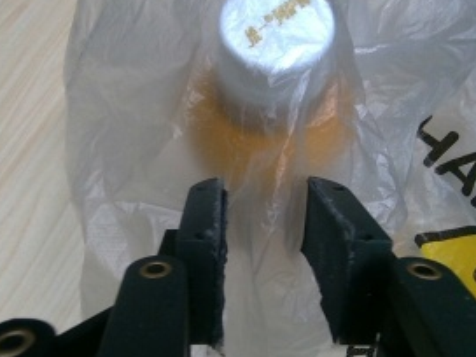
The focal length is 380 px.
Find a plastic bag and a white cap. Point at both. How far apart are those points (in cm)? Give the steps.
Plastic bag: at (321, 107), depth ≈ 11.6 cm
White cap: at (277, 30), depth ≈ 9.3 cm
Gap across the image ≈ 2.1 cm
Depth gap = 11.6 − 9.3 = 2.3 cm
Straight-line distance = √(gap across the image² + depth gap²) = √(2.1² + 2.3²) = 3.1 cm
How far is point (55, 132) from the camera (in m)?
0.273
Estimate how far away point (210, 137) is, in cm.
12.0
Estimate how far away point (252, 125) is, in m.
0.115
